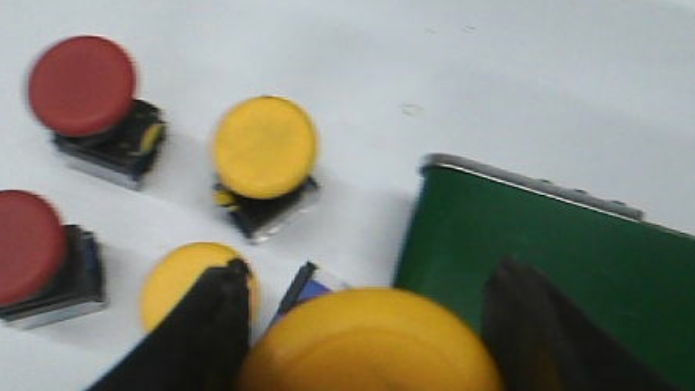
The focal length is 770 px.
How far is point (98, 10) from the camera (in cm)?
36.7
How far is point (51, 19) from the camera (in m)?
0.362
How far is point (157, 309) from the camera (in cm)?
25.0
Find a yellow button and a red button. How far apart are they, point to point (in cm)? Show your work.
Yellow button: at (266, 140), depth: about 27.4 cm
Red button: at (81, 89), depth: about 27.4 cm
Difference across the image: about 6.7 cm
Depth difference = 27.4 - 27.4 = 0.0 cm
Distance = sqrt(difference across the image^2 + depth difference^2) = sqrt(6.7^2 + 0.0^2) = 6.7 cm
